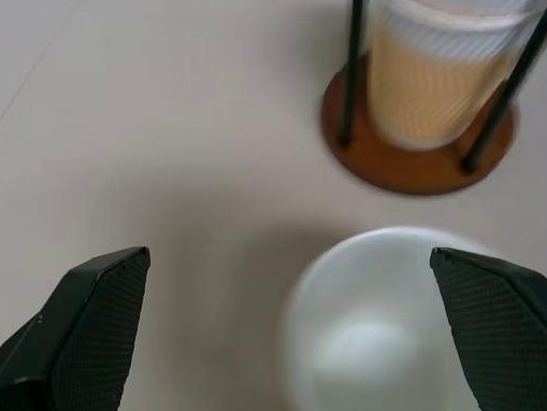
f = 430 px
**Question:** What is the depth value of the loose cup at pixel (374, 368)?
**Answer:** 18.2cm or so.

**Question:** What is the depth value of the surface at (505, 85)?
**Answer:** 18.3cm or so.

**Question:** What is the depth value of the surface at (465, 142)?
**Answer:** 23.1cm or so.

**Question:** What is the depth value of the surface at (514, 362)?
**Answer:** 7.4cm or so.

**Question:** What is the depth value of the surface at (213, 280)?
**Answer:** 21.2cm or so.

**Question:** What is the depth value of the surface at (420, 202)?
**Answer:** 23.3cm or so.

